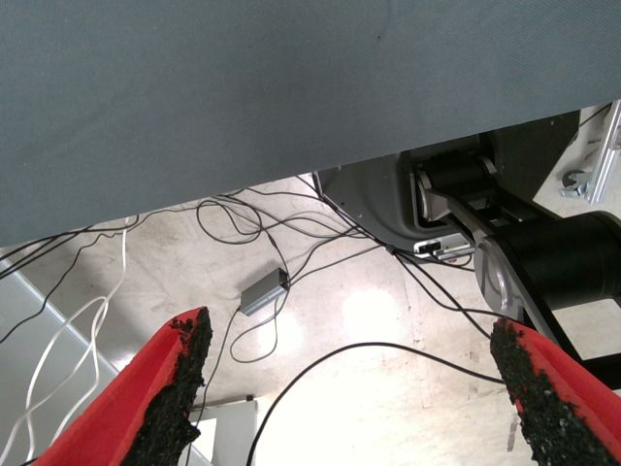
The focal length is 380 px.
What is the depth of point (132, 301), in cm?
161.0
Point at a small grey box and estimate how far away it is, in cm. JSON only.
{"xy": [273, 285], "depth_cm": 152.0}
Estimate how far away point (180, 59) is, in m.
0.189
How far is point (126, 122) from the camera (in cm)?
20.5
